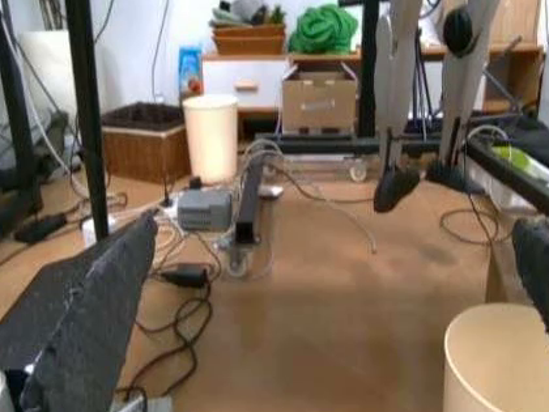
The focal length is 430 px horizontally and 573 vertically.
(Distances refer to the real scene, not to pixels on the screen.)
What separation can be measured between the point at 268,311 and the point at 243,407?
11.58 inches

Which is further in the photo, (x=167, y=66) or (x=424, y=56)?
(x=167, y=66)

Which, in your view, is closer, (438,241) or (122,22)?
(438,241)

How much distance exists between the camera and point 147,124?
1.906 m

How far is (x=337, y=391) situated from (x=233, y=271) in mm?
482

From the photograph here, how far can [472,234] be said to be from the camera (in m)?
1.471

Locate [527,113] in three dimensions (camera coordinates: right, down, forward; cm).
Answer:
(137.1, -37.5, 223.1)

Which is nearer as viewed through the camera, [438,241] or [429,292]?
[429,292]

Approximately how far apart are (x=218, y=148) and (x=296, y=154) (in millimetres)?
343

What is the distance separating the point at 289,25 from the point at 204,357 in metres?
1.868

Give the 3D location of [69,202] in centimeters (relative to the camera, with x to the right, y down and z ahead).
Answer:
(-86.4, -1.1, 182.3)

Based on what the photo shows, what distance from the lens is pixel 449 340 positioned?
23.21 inches

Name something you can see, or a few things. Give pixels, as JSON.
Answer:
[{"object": "cream bin", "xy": [522, 411]}]

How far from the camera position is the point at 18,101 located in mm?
1621

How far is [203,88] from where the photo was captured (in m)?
2.333

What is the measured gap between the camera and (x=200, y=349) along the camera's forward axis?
1022 millimetres

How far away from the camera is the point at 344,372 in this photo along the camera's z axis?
94.2 cm

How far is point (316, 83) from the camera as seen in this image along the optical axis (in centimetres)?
205.9
